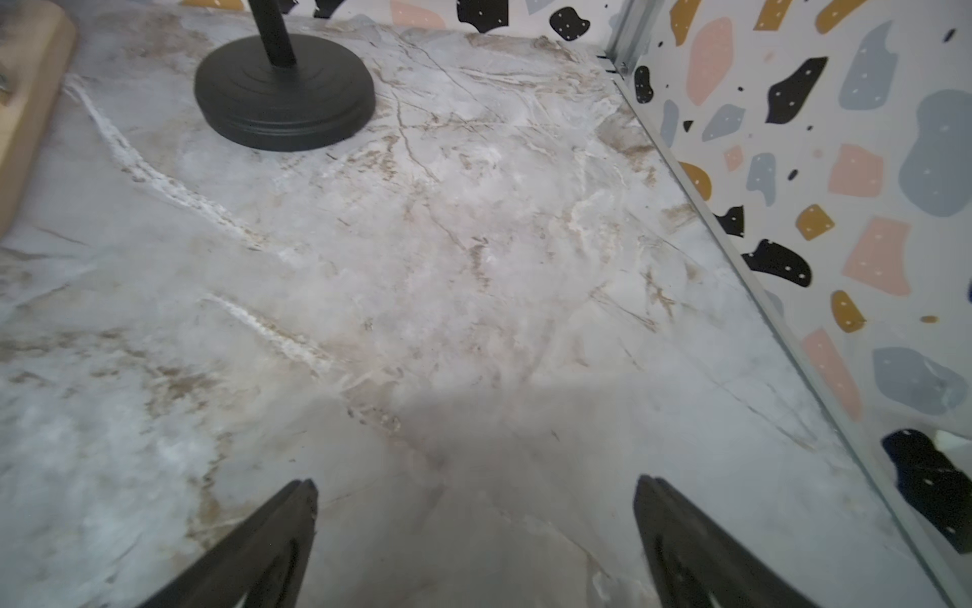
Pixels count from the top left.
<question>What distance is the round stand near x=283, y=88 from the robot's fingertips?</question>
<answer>around 24 cm</answer>
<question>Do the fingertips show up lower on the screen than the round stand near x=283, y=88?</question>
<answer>yes</answer>
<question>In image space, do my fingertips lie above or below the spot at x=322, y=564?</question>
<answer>above</answer>
